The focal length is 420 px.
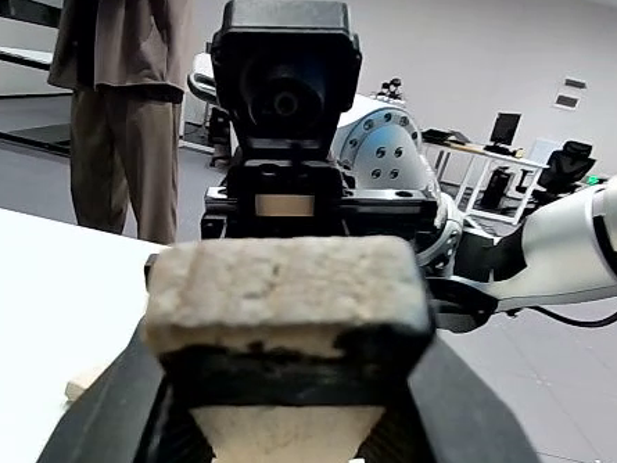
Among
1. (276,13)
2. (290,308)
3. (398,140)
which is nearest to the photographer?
(290,308)

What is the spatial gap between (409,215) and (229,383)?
13.4 centimetres

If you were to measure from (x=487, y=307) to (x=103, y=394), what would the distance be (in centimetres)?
27.5

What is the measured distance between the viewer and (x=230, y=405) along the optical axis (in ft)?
0.200

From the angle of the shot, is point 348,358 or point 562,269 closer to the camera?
point 348,358

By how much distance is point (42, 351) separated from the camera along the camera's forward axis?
350 mm

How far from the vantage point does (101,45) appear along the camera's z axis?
104.1 cm

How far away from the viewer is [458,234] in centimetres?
29.9

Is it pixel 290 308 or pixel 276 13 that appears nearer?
pixel 290 308

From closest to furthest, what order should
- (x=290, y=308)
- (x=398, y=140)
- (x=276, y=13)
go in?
1. (x=290, y=308)
2. (x=276, y=13)
3. (x=398, y=140)

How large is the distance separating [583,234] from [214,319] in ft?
0.929

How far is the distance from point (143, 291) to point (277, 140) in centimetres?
37.4

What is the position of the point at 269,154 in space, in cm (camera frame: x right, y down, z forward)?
(-1.6, -3.1, 17.0)

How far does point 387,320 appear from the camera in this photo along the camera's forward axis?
0.169ft

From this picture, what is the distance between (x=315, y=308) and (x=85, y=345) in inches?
15.51

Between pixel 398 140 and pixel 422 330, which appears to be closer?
pixel 422 330

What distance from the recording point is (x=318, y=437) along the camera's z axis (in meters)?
0.074

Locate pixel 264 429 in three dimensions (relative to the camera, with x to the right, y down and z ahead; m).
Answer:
(-0.008, 0.034, 0.069)

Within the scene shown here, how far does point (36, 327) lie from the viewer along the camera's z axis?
374mm

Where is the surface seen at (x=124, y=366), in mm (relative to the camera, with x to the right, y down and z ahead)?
(-30, 22, 65)

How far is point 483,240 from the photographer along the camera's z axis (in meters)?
0.309

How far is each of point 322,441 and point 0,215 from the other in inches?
26.15

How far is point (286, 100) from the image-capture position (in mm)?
165
